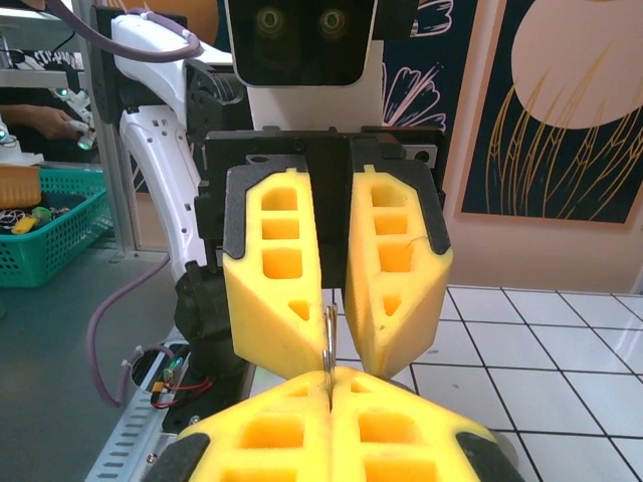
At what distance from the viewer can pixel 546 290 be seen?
0.707 metres

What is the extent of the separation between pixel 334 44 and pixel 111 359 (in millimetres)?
503

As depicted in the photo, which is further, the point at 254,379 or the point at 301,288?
the point at 254,379

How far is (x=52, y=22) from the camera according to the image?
67.2 cm

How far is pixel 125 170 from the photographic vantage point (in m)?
0.694

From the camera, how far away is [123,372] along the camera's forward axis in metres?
0.470

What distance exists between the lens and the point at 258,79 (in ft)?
0.445

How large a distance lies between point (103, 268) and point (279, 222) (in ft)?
2.250

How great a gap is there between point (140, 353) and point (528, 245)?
2.241 ft

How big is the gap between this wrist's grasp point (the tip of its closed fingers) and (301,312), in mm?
20

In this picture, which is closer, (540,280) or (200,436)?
(200,436)

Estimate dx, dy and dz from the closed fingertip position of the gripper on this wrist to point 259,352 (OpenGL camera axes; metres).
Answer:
(-0.019, 0.005, -0.014)

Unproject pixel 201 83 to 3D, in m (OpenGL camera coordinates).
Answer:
(-0.082, 0.110, -0.270)

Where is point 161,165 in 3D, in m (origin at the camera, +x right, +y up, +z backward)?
(-0.169, 0.085, -0.417)

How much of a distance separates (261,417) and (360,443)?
0.019 m

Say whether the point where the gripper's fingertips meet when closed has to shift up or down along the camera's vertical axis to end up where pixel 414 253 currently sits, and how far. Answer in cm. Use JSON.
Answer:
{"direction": "up", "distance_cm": 3.2}

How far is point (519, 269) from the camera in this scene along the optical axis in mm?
765

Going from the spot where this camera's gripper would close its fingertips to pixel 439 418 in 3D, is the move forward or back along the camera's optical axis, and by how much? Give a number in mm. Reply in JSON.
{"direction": "back", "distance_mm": 26}

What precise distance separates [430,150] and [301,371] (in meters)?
0.108

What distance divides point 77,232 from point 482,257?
29.07 inches

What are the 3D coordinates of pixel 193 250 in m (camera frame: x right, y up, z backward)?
(-0.132, -0.006, -0.411)

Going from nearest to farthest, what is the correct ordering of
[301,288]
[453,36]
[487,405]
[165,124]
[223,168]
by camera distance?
1. [301,288]
2. [223,168]
3. [165,124]
4. [487,405]
5. [453,36]

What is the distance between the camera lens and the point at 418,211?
4.72 inches

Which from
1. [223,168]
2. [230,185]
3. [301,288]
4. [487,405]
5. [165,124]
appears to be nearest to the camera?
[301,288]

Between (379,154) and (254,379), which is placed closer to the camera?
(379,154)

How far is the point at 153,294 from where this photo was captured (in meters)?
0.632

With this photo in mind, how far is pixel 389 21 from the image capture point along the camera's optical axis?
0.410 feet
